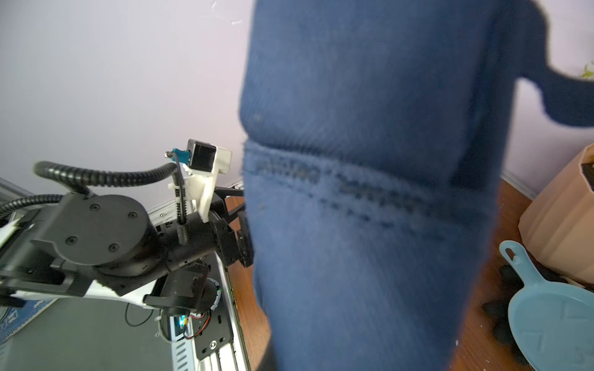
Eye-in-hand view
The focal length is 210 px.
d(the surface at x=541, y=341, the surface at x=194, y=31)	32 inches
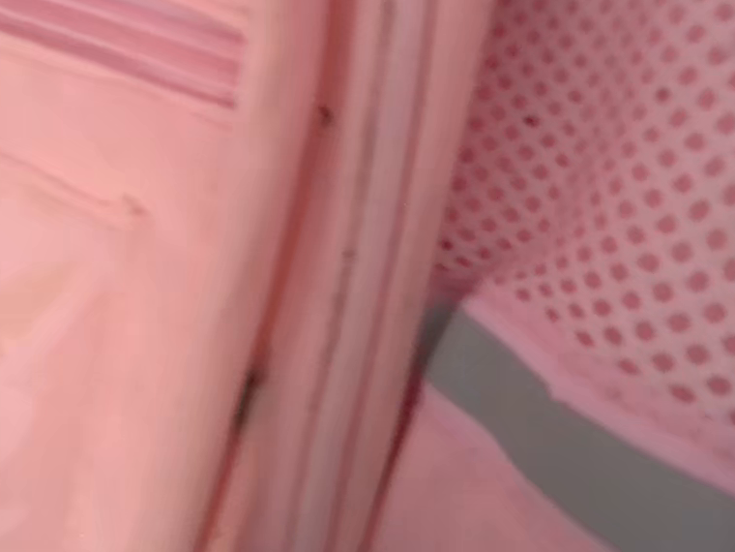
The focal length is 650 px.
d(the surface at x=20, y=457, the surface at x=124, y=364)	1 inch
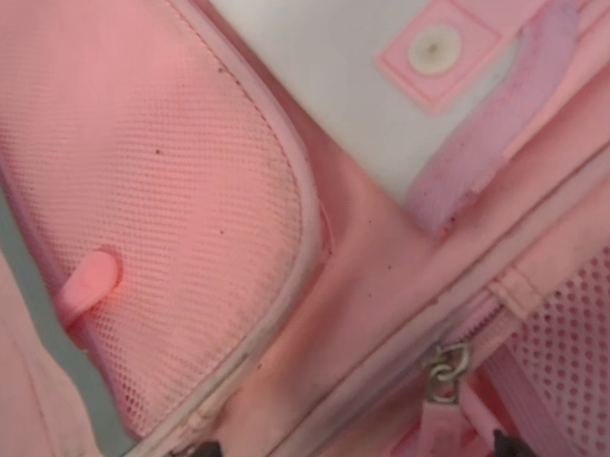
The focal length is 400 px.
d(the surface at x=395, y=155, the surface at x=310, y=382)	3 inches
